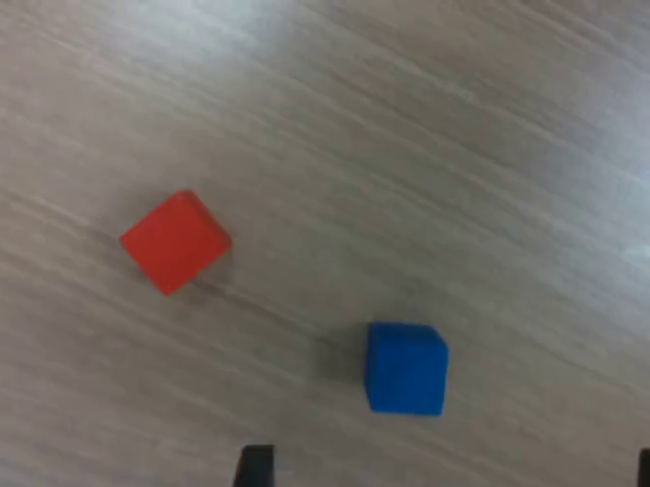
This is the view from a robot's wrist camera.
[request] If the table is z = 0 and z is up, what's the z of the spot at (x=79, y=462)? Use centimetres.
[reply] Approx. 0.0 cm
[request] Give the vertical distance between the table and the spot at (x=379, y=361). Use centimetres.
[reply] Approx. 2.8 cm
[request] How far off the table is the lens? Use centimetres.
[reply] Approx. 23.2 cm
